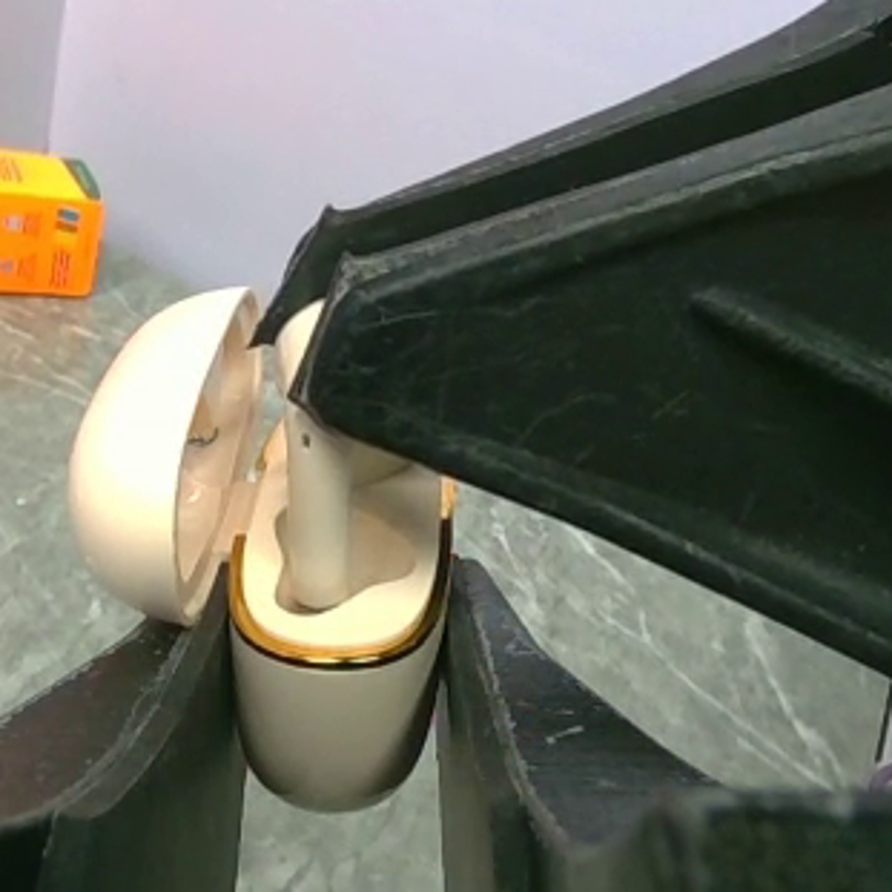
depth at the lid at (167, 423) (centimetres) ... 11
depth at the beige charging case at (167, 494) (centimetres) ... 11
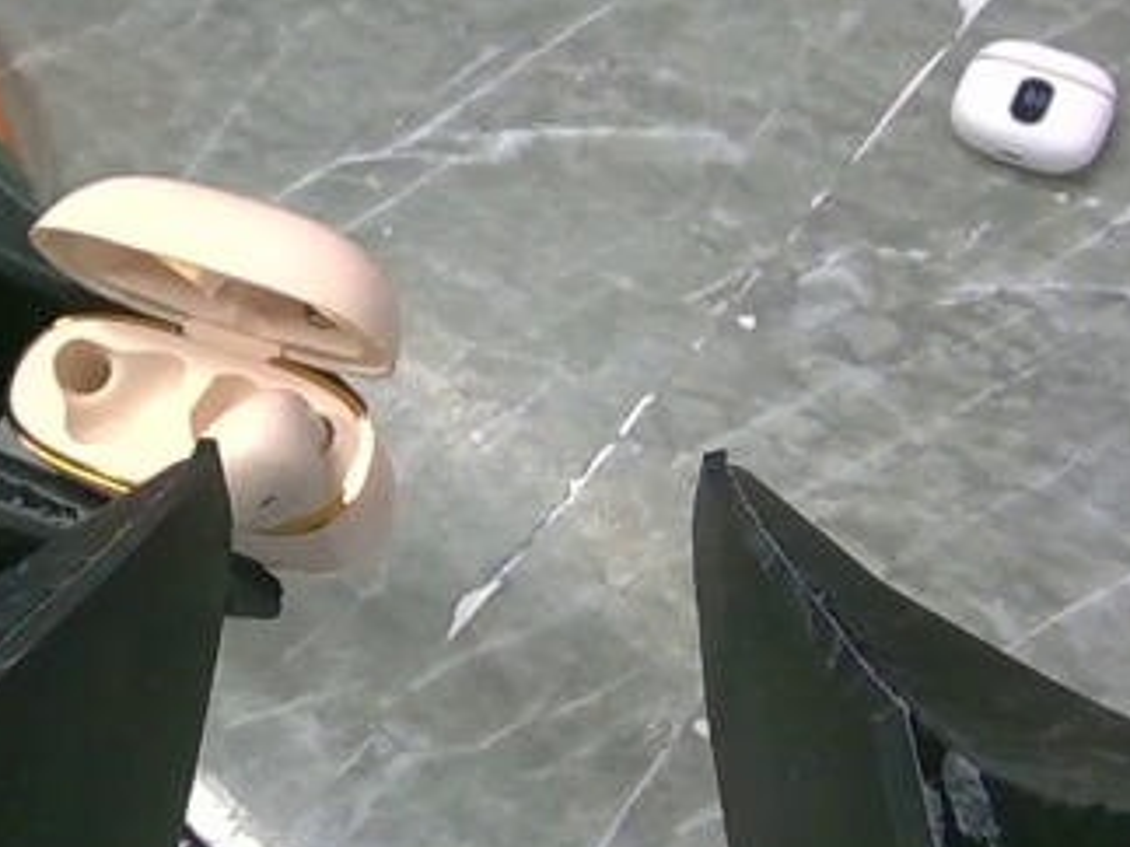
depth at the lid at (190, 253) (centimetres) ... 17
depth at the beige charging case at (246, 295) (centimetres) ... 18
